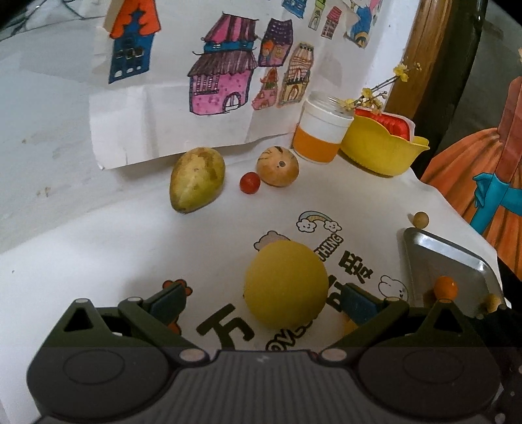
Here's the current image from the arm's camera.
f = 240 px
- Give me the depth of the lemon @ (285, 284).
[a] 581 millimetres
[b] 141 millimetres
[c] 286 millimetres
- [b]
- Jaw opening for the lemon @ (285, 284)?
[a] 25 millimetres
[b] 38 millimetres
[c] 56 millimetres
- [c]
